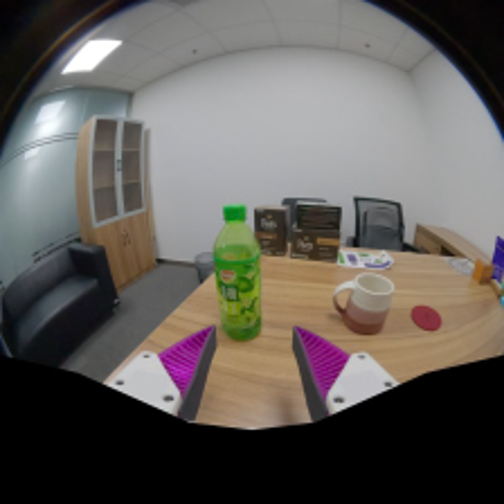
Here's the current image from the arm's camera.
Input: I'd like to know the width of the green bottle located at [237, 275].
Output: Approx. 55 millimeters
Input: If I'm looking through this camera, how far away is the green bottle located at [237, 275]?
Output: Approx. 238 millimeters
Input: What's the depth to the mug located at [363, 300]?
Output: Approx. 249 millimeters
